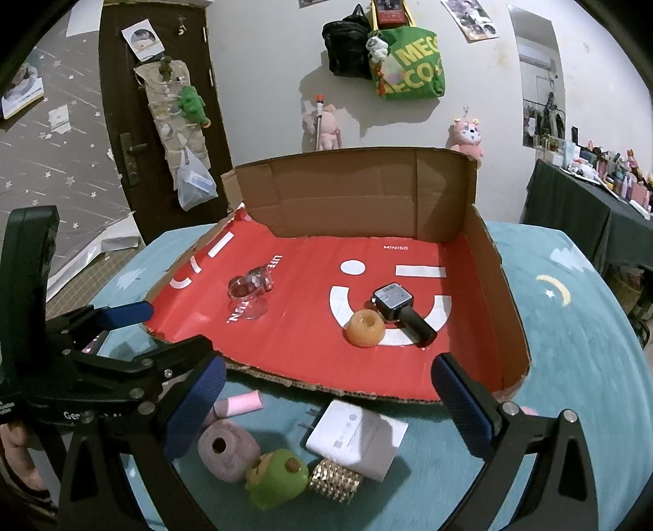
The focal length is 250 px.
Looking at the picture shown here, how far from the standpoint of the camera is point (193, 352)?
0.126m

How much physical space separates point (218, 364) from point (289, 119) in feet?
4.765

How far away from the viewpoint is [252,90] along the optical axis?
1.089m

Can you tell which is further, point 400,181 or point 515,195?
point 515,195

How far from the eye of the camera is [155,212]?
95.8cm

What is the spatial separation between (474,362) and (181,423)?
212 millimetres

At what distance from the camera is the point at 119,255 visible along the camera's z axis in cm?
75.9

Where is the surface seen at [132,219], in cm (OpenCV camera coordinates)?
(-83.0, -27.2, 80.1)

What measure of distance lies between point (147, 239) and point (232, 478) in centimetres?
115.2

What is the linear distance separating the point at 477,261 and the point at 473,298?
0.044 metres

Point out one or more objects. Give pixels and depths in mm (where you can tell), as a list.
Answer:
- brown ball [249, 292]: 293 mm
- green frog toy [278, 476]: 112 mm
- white charger [359, 437]: 141 mm
- gold ring [335, 480]
- orange ring [365, 327]
- red-lined cardboard tray [286, 339]: 243 mm

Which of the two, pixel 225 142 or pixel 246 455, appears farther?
pixel 225 142

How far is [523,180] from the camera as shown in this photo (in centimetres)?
96.7

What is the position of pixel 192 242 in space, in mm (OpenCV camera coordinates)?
(-299, -91, 489)

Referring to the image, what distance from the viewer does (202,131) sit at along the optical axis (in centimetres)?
112.2

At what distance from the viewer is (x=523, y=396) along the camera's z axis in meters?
0.150

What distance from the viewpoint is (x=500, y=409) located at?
0.061 m

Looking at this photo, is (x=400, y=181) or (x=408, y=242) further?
(x=408, y=242)
